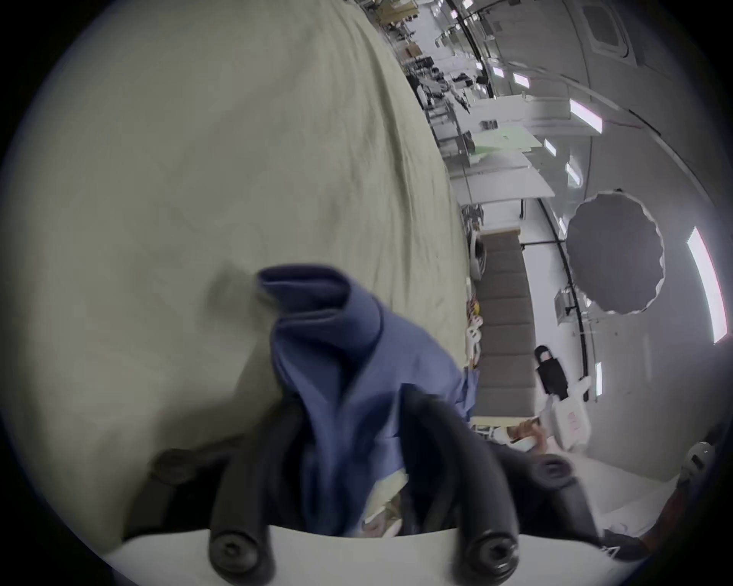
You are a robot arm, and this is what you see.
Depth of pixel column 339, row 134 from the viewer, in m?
0.16 m.

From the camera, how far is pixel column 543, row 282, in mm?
5778 mm.

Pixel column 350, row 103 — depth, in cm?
18 cm.

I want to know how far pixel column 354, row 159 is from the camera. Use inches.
7 in.

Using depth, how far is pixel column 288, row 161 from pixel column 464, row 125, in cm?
606 cm.

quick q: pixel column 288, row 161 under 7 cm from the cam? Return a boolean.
False

